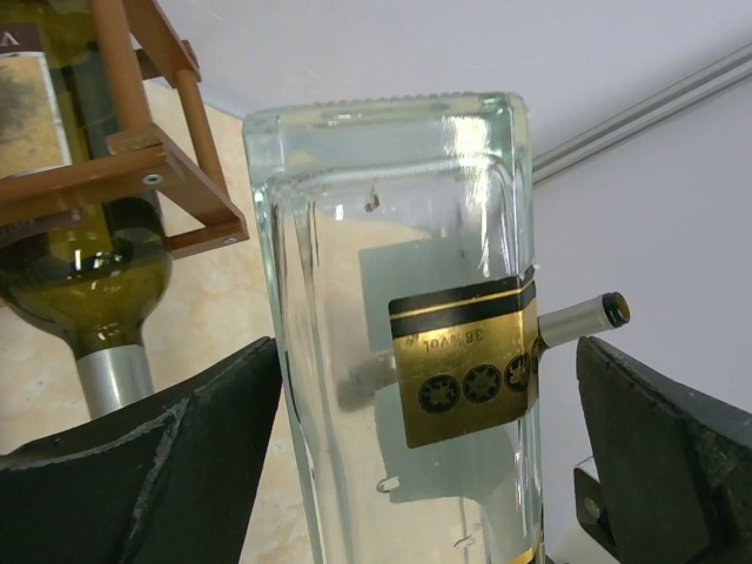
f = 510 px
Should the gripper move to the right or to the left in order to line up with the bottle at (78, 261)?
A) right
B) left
B)
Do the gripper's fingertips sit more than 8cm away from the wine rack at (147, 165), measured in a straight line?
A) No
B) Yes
B)
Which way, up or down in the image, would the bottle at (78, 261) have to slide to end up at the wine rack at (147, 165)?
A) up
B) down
A)
